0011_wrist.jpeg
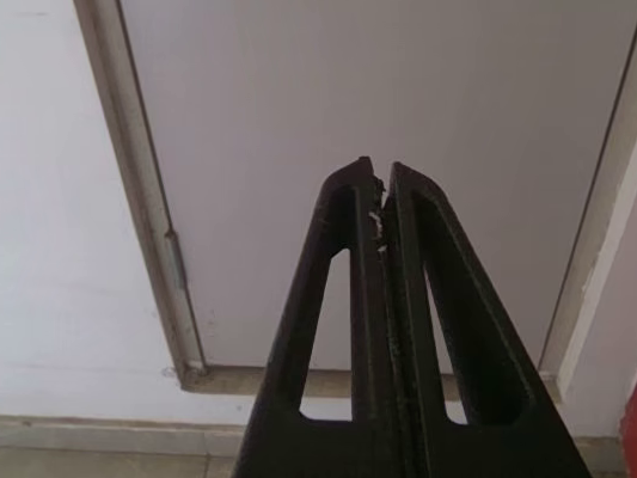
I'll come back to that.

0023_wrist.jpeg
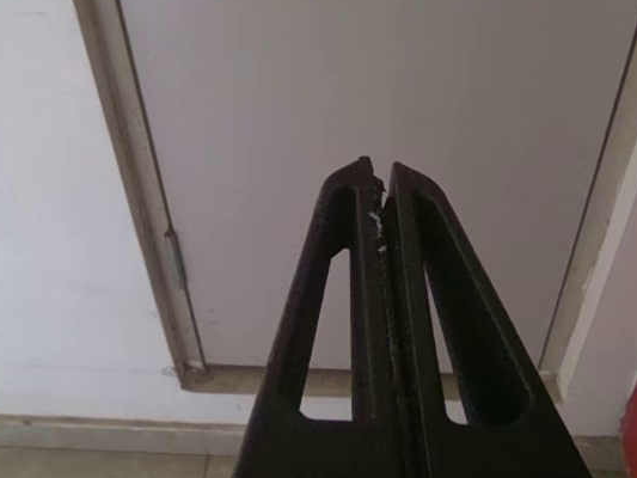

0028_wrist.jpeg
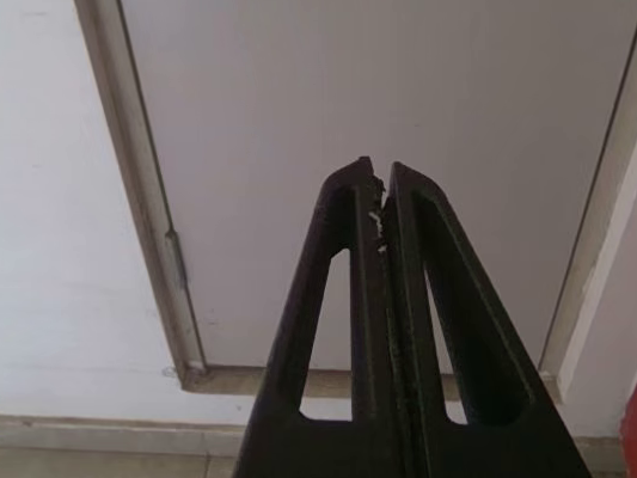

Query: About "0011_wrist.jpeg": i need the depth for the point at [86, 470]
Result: About 51 inches from the camera.
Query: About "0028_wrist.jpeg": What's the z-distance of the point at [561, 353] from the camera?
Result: About 44 inches.
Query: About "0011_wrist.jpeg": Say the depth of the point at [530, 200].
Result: 36 inches.
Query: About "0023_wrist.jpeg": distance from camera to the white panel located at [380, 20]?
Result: 30 inches, roughly.
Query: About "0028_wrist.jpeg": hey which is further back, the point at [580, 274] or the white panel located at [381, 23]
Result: The point at [580, 274] lies farther out.
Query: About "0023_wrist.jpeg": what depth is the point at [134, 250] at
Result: 39 inches from the camera.
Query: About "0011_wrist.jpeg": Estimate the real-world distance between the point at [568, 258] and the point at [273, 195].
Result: Roughly 15 inches in a straight line.
